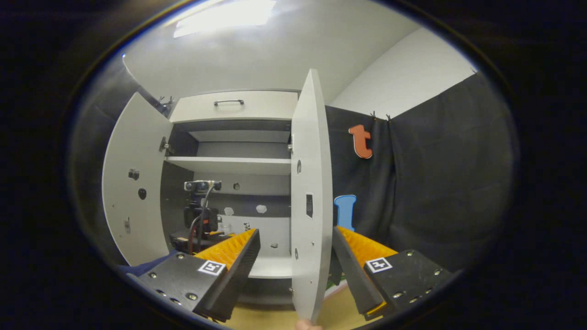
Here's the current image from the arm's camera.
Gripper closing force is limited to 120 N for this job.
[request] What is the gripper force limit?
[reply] 120 N
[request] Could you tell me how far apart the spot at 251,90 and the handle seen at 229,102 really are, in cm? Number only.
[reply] 10.9
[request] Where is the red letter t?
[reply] The red letter t is on the black curtain, to the right of the open cabinet door.
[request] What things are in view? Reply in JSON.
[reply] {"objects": ["white cabinet", "cabinet doors", "drawer", "shelves", "gripper jaws", "black curtains", "red letter t", "blue letter-like shape", "ceiling light"]}
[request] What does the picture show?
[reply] A wide-angle view from between two gripper jaws shows an open white cabinet with a drawer and shelves, next to black curtains with colourful letter shapes.
